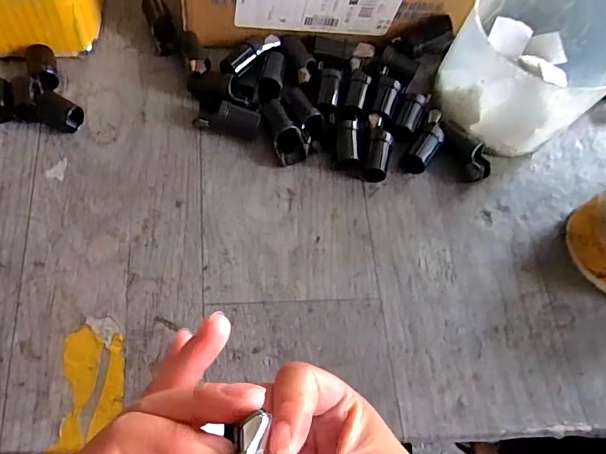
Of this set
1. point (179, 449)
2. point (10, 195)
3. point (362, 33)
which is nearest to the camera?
point (179, 449)

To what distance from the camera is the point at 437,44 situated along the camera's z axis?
0.41 metres

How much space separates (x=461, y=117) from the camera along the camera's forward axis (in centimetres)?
38.9

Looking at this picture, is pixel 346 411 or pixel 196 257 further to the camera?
pixel 196 257

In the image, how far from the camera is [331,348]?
1.021ft

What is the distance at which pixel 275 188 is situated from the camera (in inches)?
14.14

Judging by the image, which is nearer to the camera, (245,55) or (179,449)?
(179,449)

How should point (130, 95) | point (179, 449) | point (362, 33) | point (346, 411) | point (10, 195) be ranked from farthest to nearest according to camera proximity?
point (362, 33) > point (130, 95) > point (10, 195) > point (346, 411) > point (179, 449)

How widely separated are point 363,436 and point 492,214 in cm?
23.6

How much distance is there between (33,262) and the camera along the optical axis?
296 mm

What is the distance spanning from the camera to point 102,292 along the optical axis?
0.30 m

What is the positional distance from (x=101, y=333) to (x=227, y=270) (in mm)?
98

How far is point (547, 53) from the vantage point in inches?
16.91

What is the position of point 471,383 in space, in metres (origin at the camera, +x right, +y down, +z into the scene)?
(0.111, 0.107, 0.317)

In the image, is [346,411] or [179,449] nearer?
[179,449]

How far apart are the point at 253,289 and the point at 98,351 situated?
0.11 m

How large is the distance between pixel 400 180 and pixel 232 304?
6.58 inches

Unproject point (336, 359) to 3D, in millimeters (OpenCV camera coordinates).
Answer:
(21, 91, 308)

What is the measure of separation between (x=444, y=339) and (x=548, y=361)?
0.07 m

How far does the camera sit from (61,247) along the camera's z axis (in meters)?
0.30

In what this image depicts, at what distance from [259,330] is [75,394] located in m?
0.13

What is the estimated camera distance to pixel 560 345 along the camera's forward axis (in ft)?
1.12

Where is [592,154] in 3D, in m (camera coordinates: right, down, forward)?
(0.233, -0.056, 0.425)
